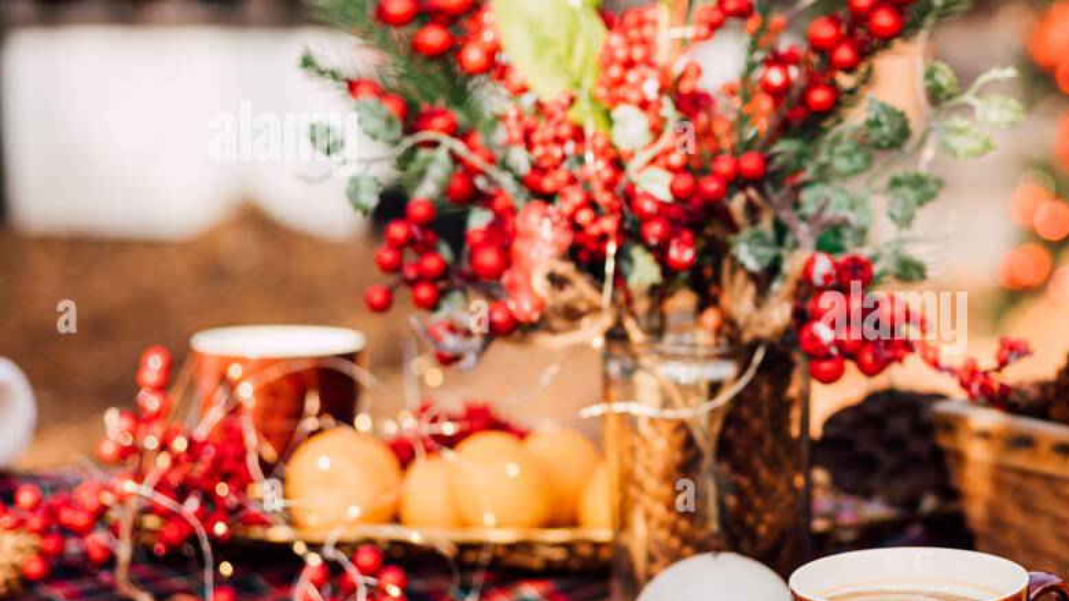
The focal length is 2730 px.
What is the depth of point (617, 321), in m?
1.345
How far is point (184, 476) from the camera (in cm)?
143.3
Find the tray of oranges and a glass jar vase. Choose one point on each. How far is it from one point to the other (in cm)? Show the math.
Tray of oranges: at (452, 493), depth: about 148.2 cm
Glass jar vase: at (706, 455), depth: about 134.9 cm
Difference across the image: about 14.9 cm
Depth difference = 148.2 - 134.9 = 13.3 cm
Straight-line distance = sqrt(difference across the image^2 + depth difference^2) = sqrt(14.9^2 + 13.3^2) = 20.0 cm
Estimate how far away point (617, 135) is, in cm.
128.5
